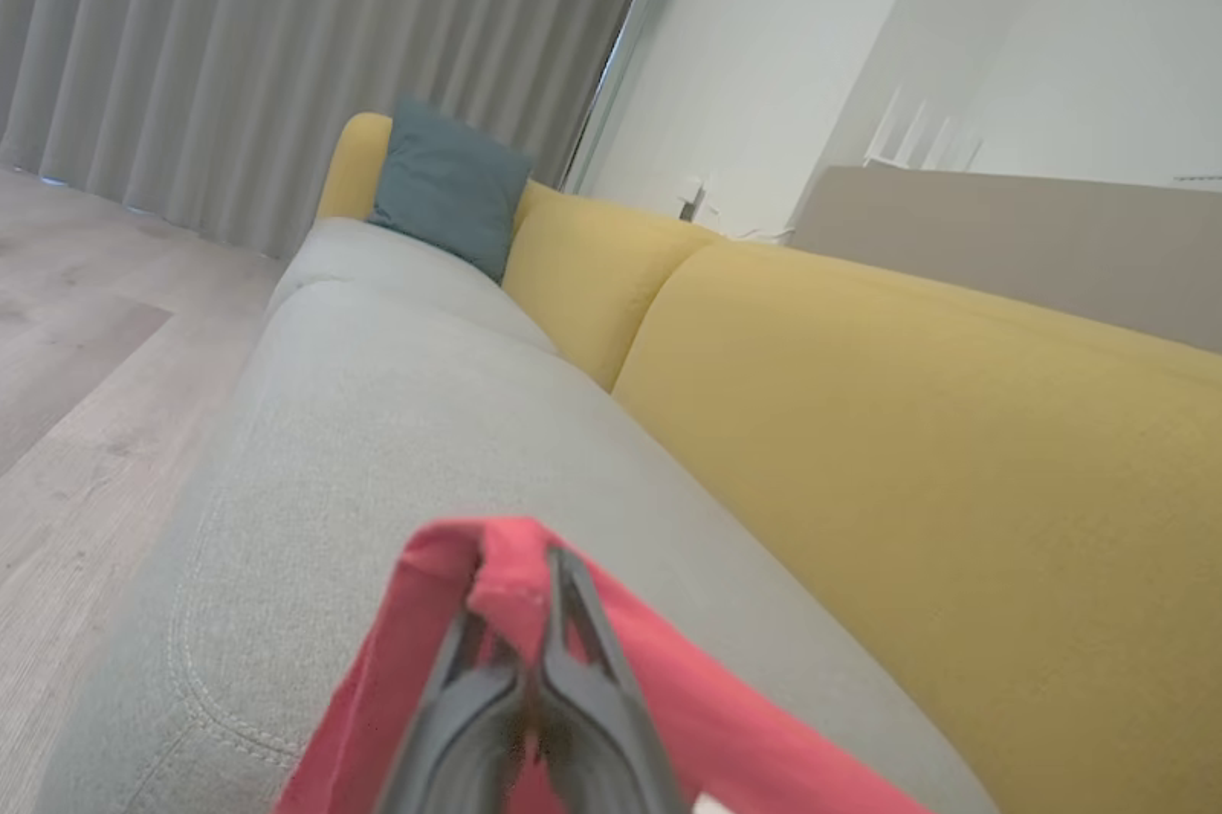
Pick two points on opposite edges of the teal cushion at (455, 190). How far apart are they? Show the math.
Actual size ~ 43.5 cm
Edge pixels: (386, 158), (513, 218)
Size in pixels = sqrt((513 - 386)**2 + (218 - 158)**2) = 140 px
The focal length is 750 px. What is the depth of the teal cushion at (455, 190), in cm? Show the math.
Depth = focal length * actual size / size in pixels = 750 * 43.5 / 140 = 233.0 cm
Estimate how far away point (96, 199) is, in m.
2.895
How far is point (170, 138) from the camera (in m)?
2.942
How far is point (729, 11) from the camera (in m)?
2.191
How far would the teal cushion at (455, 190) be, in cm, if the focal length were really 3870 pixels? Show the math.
Depth = focal length * actual size / size in pixels = 3870 * 43.5 / 140 = 1202.5 cm
